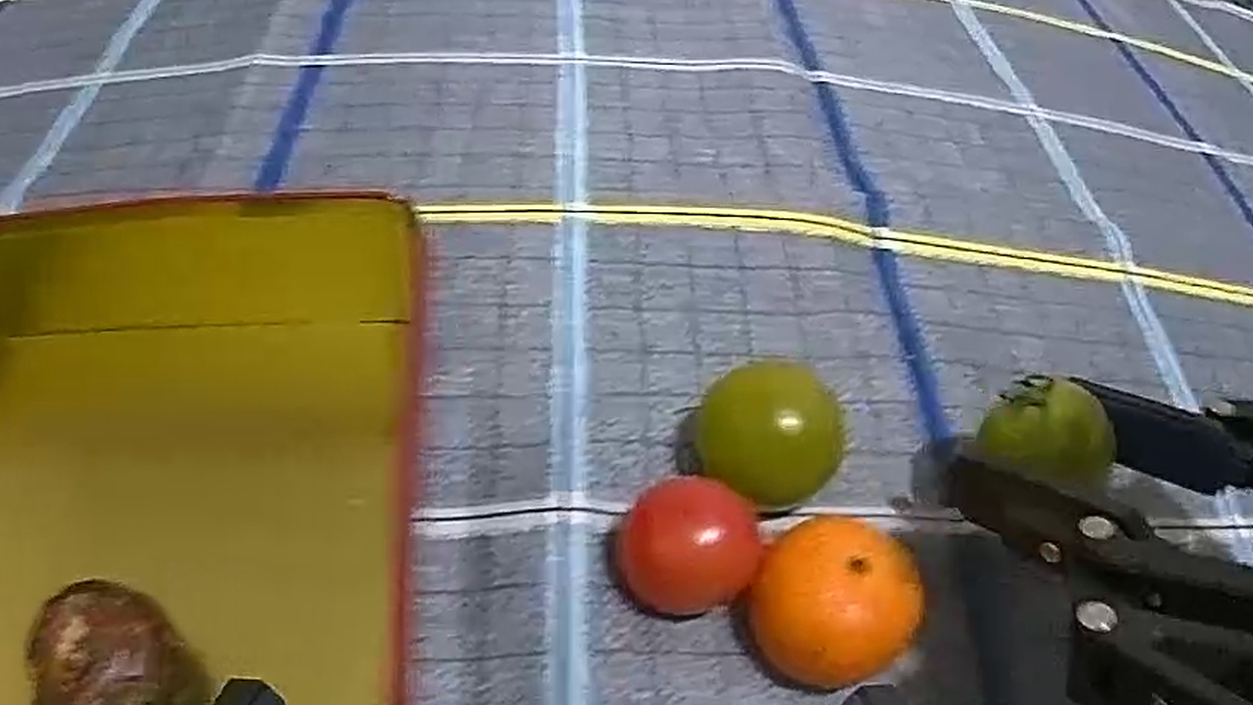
Query: Which border of the image, left or right, is nearer to the orange at (x=833, y=609)?
1) left
2) right
Result: 2
Query: With the gripper at the image centre, which of its sides is less likely to bump the orange at (x=833, y=609), left or right?
1) right
2) left
Result: 2
